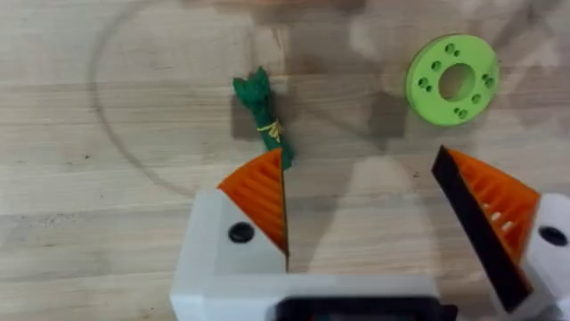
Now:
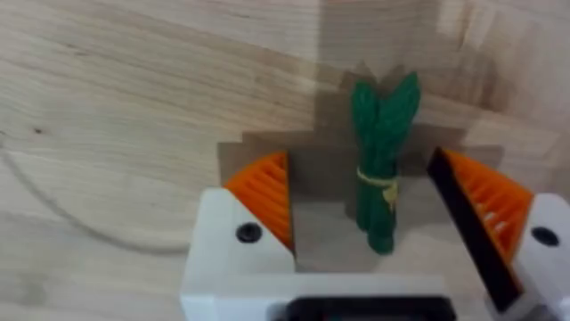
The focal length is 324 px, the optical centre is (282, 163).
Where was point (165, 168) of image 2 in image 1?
[155, 159]
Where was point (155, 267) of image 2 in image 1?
[168, 225]
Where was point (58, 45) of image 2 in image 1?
[86, 109]
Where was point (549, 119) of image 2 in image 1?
[351, 68]
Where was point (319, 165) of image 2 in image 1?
[237, 133]
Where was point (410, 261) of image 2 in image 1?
[319, 178]
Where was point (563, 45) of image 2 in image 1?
[334, 29]
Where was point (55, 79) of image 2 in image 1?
[89, 127]
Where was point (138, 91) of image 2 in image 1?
[130, 120]
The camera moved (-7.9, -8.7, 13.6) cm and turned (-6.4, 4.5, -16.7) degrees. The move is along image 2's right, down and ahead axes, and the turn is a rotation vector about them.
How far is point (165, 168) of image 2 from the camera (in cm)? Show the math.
Same point in image 1: (155, 159)
Lens distortion: small
With the camera's turn undone = (155, 159) rotated by (6.4, -4.5, 16.7) degrees = (135, 80)
Shift in y = 80 - 168 = -88 px
Pixels from centre = 80 - 163 = -83 px
Depth = (focal length · move down - pixels from centre · move ahead) / shift = (324 · (-8.7) - (-83) · 13.6) / (-88) = (-2818.8 - (-1128.8)) / (-88) = -1690 / (-88) = 19.2 cm
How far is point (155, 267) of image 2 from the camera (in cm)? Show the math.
Same point in image 1: (168, 225)
Lens distortion: small
With the camera's turn undone = (168, 225) rotated by (6.4, -4.5, 16.7) degrees = (132, 150)
Shift in y = 150 - 267 = -117 px
Pixels from centre = 150 - 163 = -13 px
Depth = (focal length · move down - pixels from centre · move ahead) / shift = (324 · (-8.7) - (-13) · 13.6) / (-117) = (-2818.8 - (-176.8)) / (-117) = -2642 / (-117) = 22.6 cm
